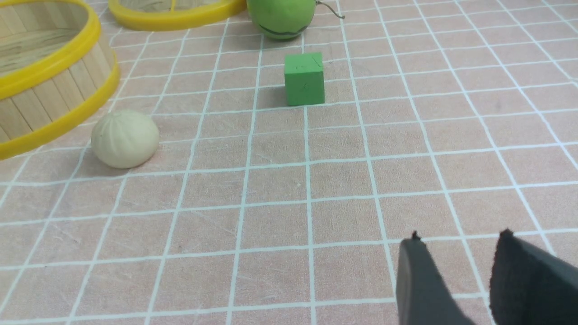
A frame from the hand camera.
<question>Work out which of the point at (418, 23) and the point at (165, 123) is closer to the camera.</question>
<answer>Should be the point at (165, 123).</answer>
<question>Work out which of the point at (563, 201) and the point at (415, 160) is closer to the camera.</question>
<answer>Should be the point at (563, 201).</answer>
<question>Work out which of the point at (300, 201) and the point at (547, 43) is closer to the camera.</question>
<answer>Should be the point at (300, 201).</answer>
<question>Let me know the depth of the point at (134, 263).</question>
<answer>Roughly 27.0 cm from the viewpoint.</answer>
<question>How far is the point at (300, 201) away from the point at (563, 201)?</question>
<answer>Best guess: 17.6 cm.</answer>
